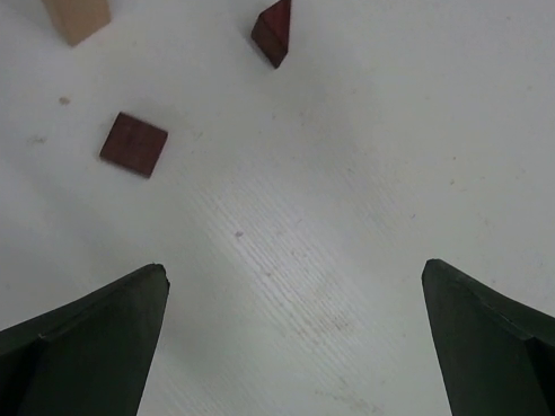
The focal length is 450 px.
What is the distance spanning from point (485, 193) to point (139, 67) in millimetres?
267

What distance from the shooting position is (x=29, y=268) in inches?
10.10

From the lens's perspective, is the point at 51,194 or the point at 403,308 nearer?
the point at 51,194

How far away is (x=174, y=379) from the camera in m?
0.270

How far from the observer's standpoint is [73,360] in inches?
3.71

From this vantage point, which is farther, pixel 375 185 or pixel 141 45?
pixel 375 185

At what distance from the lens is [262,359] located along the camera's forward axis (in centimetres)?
28.4

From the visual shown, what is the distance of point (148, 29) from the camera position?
28.6 cm

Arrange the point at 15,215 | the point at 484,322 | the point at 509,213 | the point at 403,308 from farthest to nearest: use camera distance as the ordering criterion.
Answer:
the point at 509,213 → the point at 403,308 → the point at 15,215 → the point at 484,322

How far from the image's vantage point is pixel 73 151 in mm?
269

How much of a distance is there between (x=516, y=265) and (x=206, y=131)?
0.259 metres

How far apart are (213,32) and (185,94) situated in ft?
0.155

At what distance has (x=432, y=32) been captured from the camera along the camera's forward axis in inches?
13.44

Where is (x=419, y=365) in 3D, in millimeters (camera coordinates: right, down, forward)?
(102, 113, 311)

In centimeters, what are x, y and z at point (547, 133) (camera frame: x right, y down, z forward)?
(23.0, -6.4, 36.2)

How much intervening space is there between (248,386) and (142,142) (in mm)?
162

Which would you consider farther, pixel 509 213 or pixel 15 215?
pixel 509 213

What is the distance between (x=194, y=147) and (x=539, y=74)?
298 millimetres

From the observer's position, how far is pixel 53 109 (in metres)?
0.268

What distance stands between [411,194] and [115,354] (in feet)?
0.839

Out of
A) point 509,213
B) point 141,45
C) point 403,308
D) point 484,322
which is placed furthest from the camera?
point 509,213

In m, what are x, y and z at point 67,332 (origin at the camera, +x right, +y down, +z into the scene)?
(-0.042, 0.025, 0.093)

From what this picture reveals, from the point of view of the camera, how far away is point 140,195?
0.275 m
